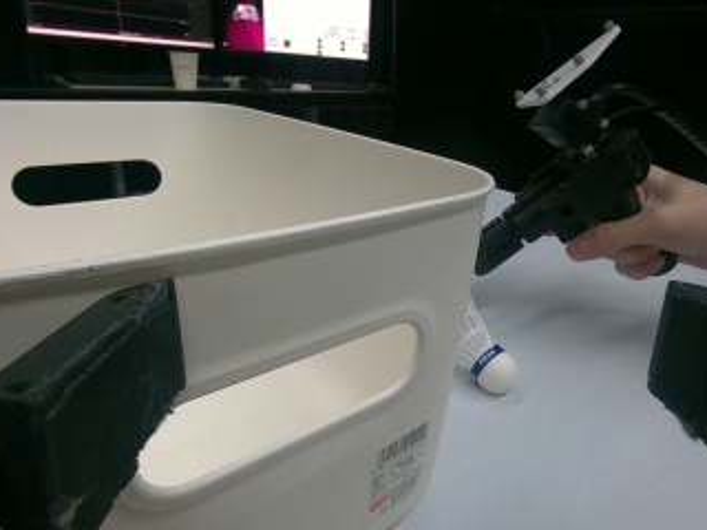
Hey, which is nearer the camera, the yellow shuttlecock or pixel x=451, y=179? I can't tell, because I don't see any yellow shuttlecock.
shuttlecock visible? Yes
